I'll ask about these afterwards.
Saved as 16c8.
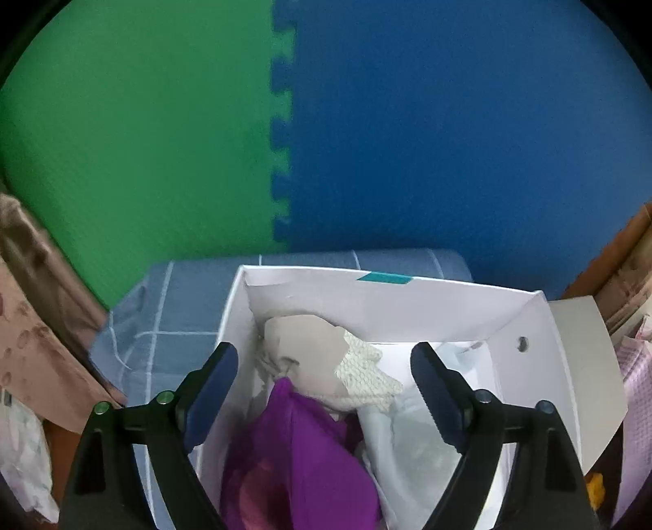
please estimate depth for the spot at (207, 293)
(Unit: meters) 0.261 m
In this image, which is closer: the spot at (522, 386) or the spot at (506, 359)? The spot at (522, 386)
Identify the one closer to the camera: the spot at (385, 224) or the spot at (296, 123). The spot at (296, 123)
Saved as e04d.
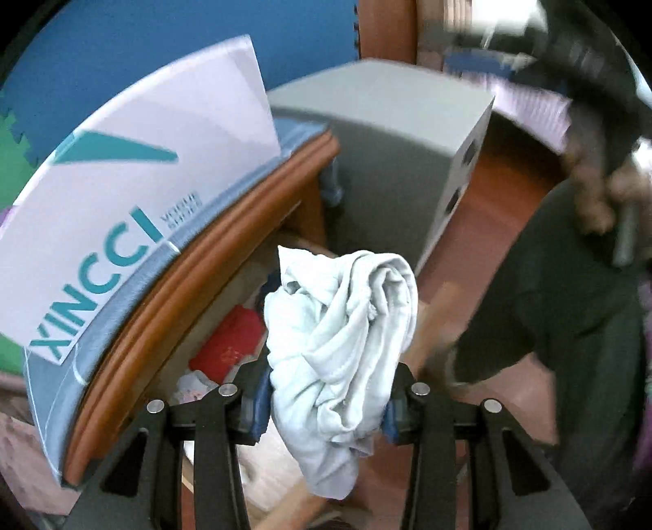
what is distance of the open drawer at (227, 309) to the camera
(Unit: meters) 0.327 m
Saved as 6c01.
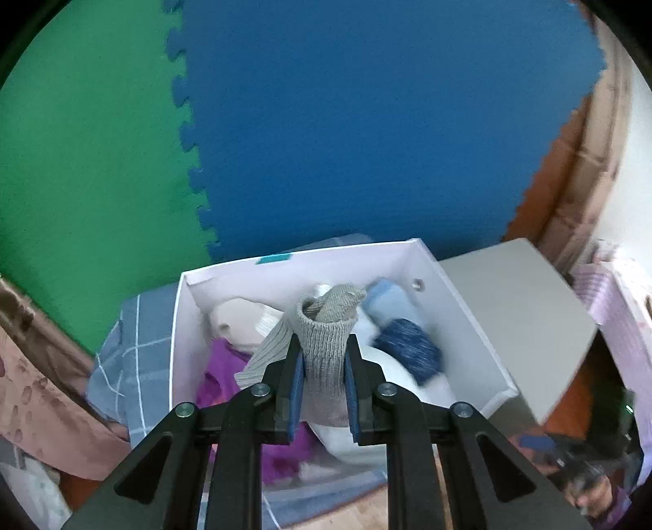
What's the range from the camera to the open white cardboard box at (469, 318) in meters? 0.234 m
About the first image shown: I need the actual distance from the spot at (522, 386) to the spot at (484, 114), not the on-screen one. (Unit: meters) 0.343 m
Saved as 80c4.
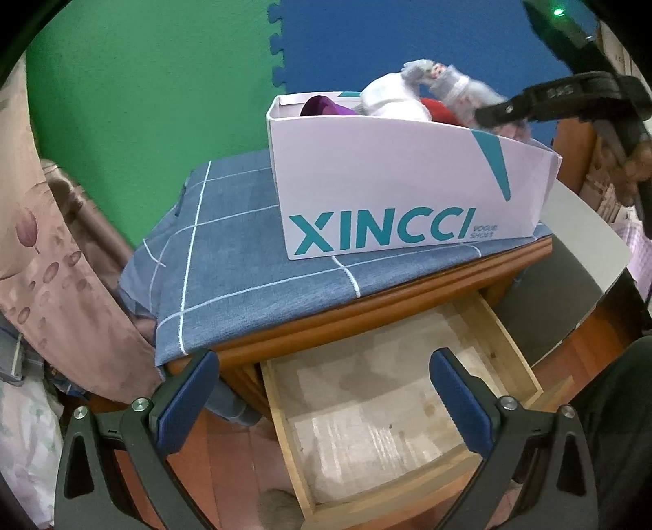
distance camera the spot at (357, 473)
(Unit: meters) 0.263 m
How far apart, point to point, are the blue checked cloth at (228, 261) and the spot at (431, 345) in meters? 0.354 m
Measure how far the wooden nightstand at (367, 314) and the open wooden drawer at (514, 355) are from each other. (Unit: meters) 0.310 m
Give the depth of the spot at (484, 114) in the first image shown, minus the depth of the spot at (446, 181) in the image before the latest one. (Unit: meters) -0.289 m
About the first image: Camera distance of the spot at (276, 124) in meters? 0.264 m
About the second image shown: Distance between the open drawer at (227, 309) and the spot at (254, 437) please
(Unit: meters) 0.286 m
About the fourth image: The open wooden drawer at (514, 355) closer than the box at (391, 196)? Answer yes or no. No
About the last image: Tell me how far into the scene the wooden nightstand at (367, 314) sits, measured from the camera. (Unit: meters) 0.189 m
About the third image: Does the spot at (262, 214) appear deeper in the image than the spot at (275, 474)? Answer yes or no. Yes
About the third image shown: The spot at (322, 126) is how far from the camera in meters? 0.355 m
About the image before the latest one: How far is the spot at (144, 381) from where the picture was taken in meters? 0.265 m
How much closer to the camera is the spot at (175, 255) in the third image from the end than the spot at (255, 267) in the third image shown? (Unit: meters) 0.121 m
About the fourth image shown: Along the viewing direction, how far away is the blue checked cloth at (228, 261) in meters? 0.211 m
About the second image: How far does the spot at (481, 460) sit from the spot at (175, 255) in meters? 0.205 m
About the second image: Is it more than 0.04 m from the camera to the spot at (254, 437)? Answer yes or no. Yes
